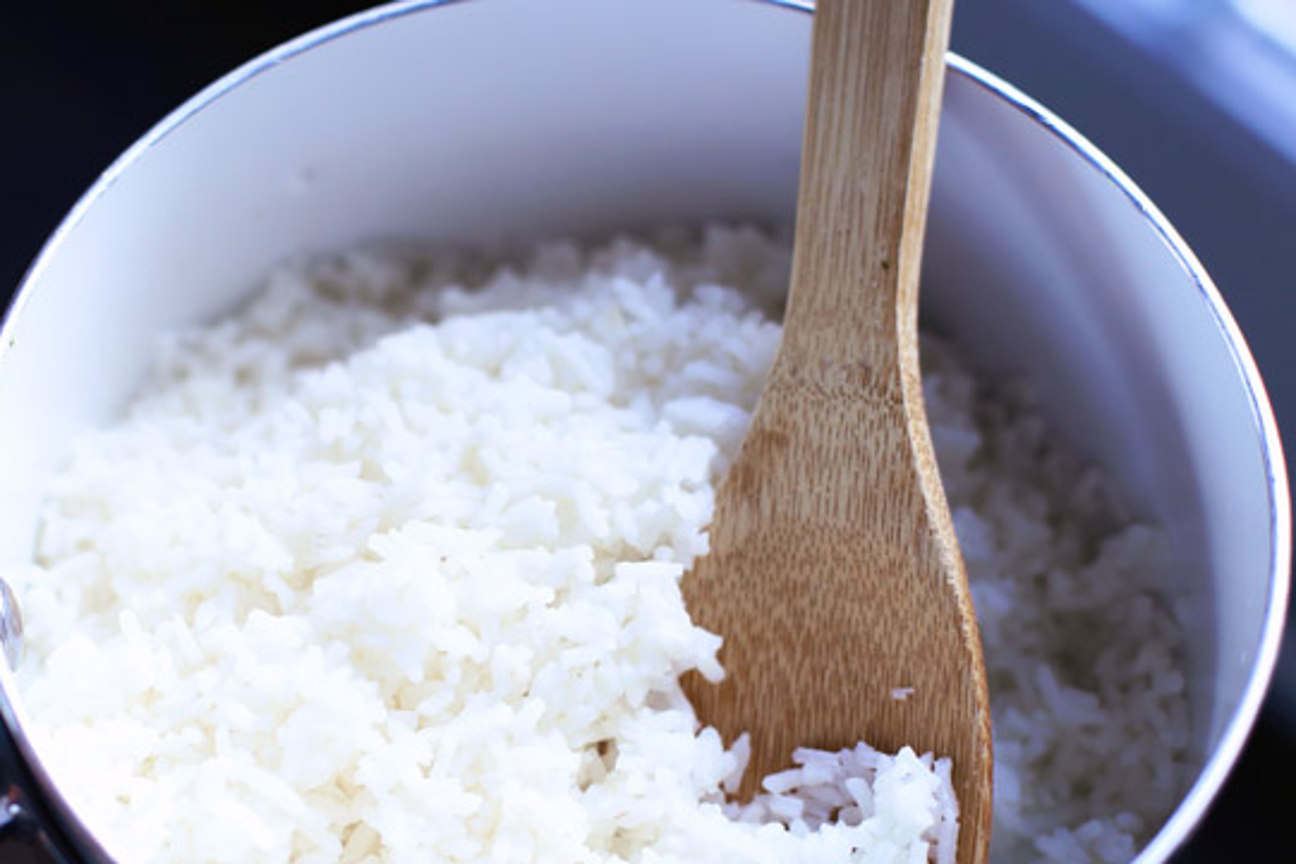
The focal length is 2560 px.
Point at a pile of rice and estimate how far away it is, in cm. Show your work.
Pixel: (525, 649)
Edge pixels: (37, 554), (1177, 783)
Span in pixels = √((1177 − 37)² + (783 − 554)²) = 1163 px
Physical span ≈ 15.3 cm
Distance from the camera = focal length × physical span / span in pixels = 2560 × 15.3 / 1163 = 33.7 cm
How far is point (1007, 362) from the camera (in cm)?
37.9
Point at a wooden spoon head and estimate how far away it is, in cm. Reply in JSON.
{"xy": [846, 597], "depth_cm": 33.9}
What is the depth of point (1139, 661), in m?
0.35
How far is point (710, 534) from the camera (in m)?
0.35
